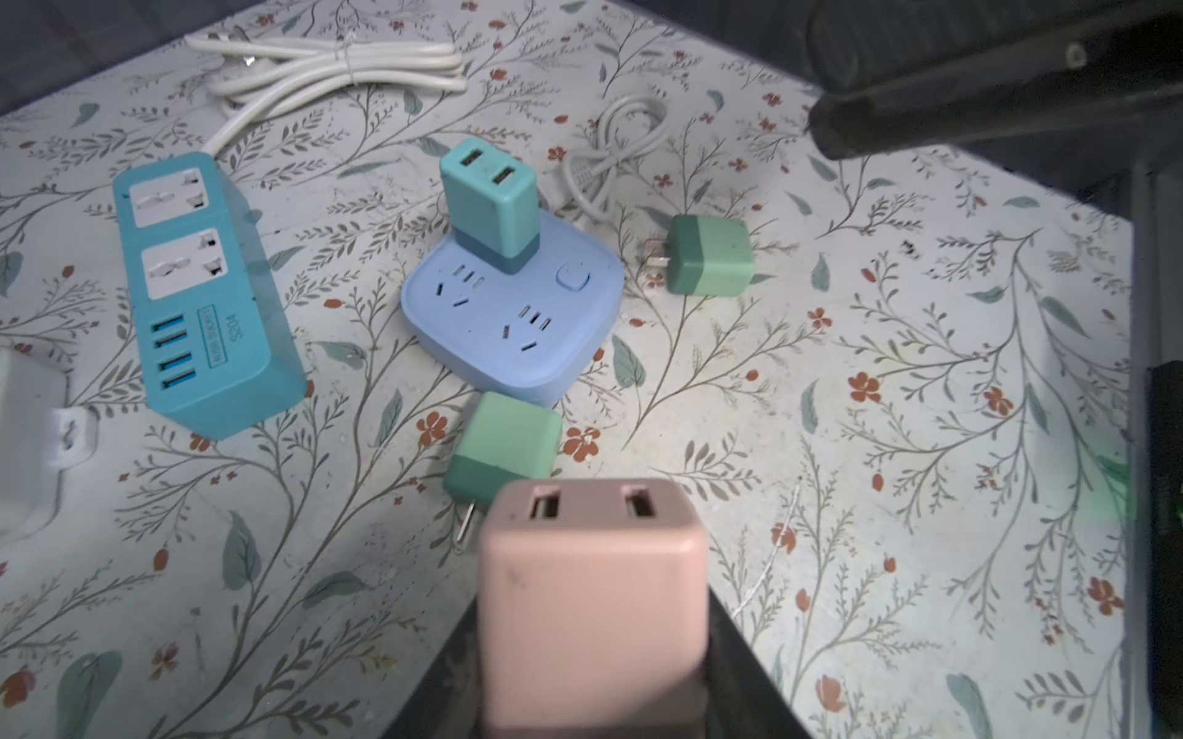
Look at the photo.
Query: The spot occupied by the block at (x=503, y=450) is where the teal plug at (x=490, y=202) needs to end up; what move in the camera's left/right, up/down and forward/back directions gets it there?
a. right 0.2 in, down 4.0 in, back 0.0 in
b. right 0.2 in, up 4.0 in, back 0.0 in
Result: a
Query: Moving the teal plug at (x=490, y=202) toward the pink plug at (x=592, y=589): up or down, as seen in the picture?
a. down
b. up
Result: a
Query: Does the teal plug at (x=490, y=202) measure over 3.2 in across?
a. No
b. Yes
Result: a
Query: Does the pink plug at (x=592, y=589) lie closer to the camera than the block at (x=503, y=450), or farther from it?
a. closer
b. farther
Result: a
